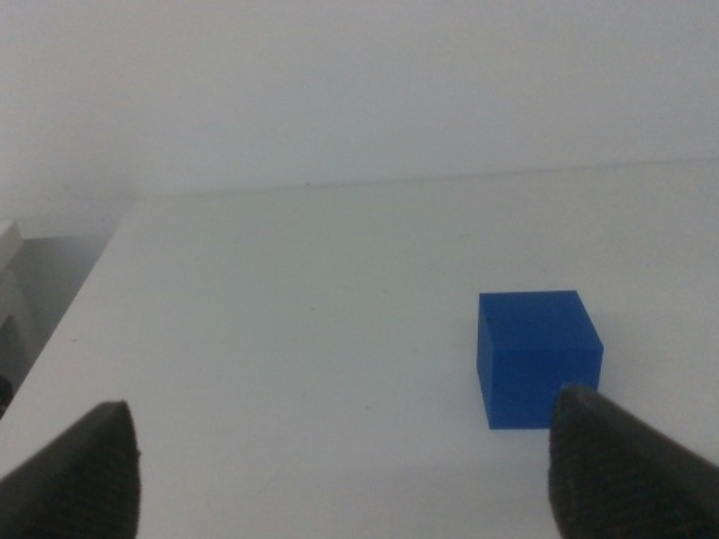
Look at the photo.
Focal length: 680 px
Straight-line range from the fingertips to the blue cube: 8.3 inches.
